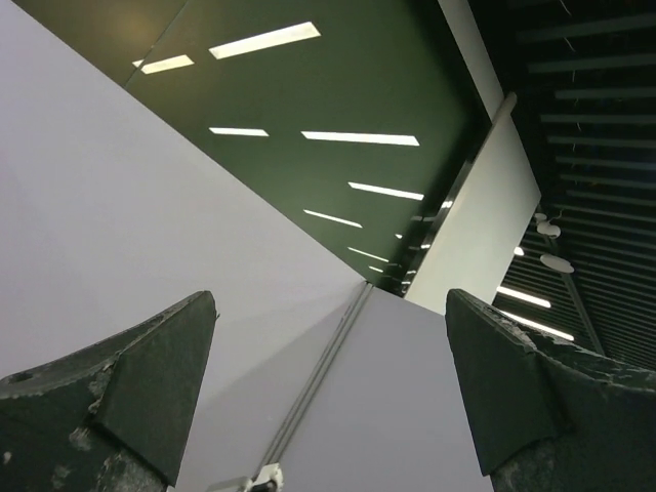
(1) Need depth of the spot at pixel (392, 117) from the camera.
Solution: 1.53 m.
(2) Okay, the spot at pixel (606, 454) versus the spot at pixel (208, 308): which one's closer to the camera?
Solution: The spot at pixel (606, 454).
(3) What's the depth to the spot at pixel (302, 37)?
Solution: 1.20 m.
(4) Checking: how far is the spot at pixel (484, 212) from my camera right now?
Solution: 1.92 m.
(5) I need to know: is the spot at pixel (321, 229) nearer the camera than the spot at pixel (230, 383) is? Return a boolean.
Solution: False
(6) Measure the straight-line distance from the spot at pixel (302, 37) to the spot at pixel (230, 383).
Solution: 1.01 m.
